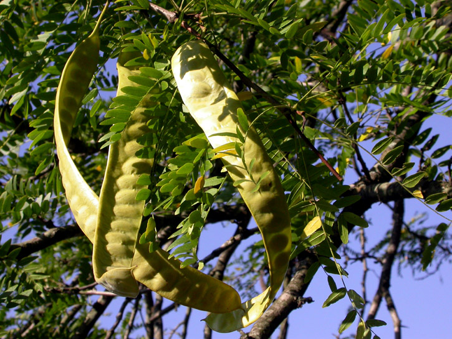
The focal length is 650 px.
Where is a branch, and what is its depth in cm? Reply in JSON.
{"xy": [258, 90], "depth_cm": 52.4}
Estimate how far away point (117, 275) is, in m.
0.442
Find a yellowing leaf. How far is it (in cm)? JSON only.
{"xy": [224, 154], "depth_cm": 46.0}
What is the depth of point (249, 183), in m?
0.441
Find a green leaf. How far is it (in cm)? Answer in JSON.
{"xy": [343, 229], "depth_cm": 55.0}
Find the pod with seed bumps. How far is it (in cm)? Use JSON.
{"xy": [261, 200], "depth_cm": 44.0}
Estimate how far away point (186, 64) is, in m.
0.493
